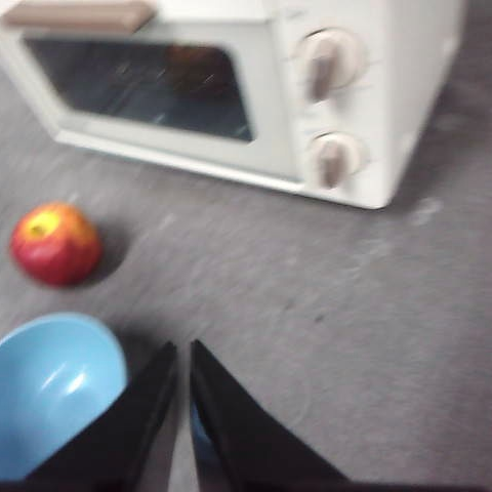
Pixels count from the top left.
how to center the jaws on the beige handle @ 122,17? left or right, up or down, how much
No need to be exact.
left 0.04 m; up 0.10 m

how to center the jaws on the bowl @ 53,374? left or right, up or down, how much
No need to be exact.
left 0.10 m; down 0.15 m

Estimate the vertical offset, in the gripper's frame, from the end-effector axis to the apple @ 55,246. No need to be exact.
down 0.07 m

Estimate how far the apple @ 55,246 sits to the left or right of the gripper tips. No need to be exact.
left 0.10 m

